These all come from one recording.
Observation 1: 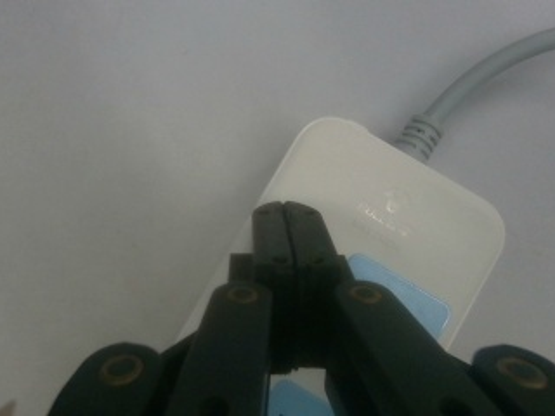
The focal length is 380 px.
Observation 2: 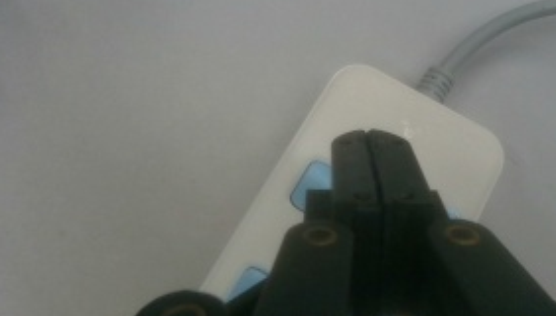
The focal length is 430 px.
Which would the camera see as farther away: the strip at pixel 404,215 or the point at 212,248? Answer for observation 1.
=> The point at 212,248
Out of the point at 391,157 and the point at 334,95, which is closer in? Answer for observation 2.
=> The point at 391,157
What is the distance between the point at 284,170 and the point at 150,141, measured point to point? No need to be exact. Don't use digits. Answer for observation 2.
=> Seven centimetres
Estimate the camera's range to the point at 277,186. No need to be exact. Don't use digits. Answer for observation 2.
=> Fifteen centimetres
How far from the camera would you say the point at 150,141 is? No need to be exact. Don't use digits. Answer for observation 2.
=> Nineteen centimetres
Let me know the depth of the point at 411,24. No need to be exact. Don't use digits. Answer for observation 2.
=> Nineteen centimetres
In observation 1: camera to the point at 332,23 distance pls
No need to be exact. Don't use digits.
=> Fifteen centimetres
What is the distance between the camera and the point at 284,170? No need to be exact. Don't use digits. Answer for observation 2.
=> Sixteen centimetres
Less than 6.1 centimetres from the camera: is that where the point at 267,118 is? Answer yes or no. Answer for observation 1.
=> No
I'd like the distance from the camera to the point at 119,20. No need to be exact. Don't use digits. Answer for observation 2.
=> Twenty-one centimetres
